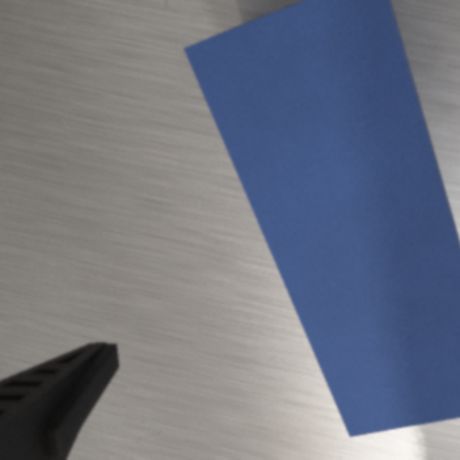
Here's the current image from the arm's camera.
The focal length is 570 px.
The left-right offset of pixel (29,102) with respect to the end effector is 113 mm left.
In the wrist view, the vertical jog that puts the tool tip in line with the block is 22 mm up.
Depth aside, aligning with pixel (249,447) needs a move of 40 mm left and 115 mm down.
From the viewpoint of this photo, the block is 141 mm away.
The forward offset of pixel (29,102) from the gripper's fingertips along the tool axis is 105 mm.
Seen from the wrist camera, pixel (29,102) sits off the gripper axis vertically, at 42 mm up.
